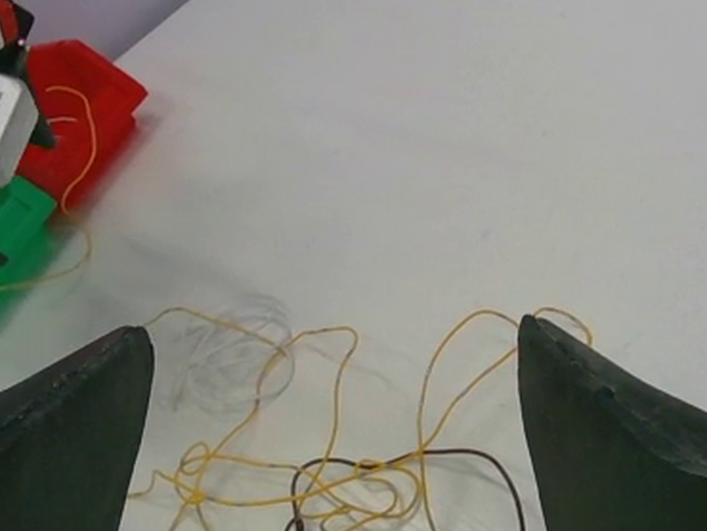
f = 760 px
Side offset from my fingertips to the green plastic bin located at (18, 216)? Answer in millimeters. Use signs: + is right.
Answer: -228
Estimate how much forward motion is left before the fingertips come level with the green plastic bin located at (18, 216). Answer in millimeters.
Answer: 266
